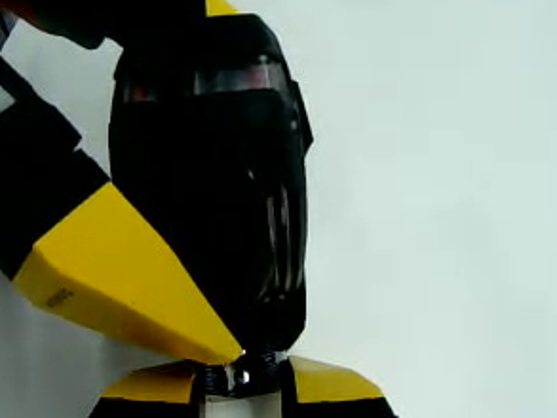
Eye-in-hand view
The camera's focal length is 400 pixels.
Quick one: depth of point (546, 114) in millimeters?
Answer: 193 mm
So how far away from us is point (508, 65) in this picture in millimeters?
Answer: 214 mm
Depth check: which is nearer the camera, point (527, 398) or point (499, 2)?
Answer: point (527, 398)
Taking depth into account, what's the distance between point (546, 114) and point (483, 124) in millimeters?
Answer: 52 mm
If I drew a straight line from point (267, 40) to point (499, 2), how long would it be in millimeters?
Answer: 280 mm
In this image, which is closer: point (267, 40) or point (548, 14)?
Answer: point (267, 40)
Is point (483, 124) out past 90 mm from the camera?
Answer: yes
